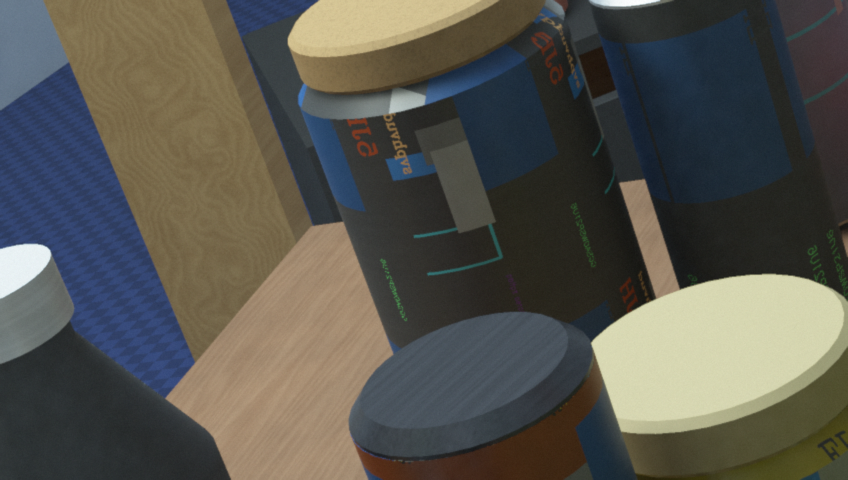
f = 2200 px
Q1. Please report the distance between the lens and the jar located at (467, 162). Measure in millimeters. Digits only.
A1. 619

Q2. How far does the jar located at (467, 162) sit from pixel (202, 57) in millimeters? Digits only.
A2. 2078

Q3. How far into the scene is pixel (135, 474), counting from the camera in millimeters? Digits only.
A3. 454

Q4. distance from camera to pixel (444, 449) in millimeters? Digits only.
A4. 431

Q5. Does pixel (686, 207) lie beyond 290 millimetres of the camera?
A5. Yes.

